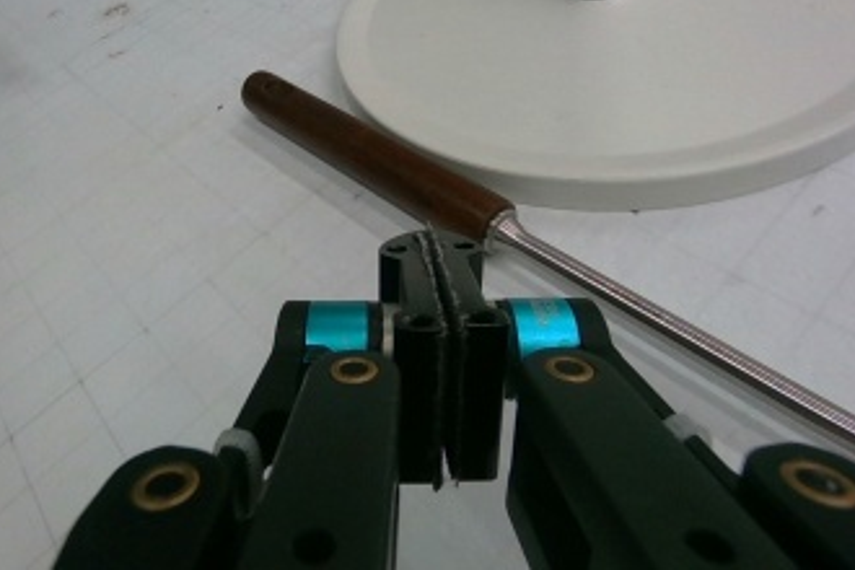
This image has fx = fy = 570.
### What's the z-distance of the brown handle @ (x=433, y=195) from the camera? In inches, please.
6.5 in.

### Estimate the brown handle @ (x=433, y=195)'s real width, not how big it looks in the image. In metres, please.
0.017 m.

